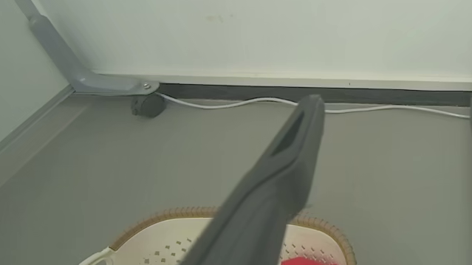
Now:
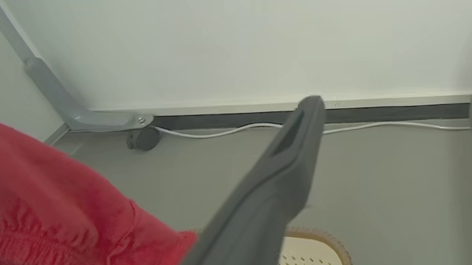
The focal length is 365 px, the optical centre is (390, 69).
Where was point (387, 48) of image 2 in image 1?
[406, 27]
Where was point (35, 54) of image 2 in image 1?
[39, 12]
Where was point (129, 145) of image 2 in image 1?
[133, 110]
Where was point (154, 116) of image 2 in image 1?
[160, 83]
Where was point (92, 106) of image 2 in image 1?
[97, 68]
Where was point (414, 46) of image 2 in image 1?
[435, 27]
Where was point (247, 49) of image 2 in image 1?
[258, 20]
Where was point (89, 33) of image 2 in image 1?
out of view
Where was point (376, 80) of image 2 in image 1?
[391, 61]
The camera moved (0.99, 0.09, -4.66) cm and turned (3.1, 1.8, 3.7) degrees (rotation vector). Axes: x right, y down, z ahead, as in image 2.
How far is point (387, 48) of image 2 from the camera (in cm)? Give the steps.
In image 1: (406, 27)
Lens distortion: small
With the camera's turn undone = (406, 27) rotated by (-3.1, -1.8, -3.7) degrees = (392, 46)
Shift in x = 392 − 387 = 5 px, too small to triangulate
Depth ≈ 75.1 cm
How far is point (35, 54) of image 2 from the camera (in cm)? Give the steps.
In image 1: (39, 12)
Lens distortion: too large to triangulate
Depth ≈ 78.9 cm
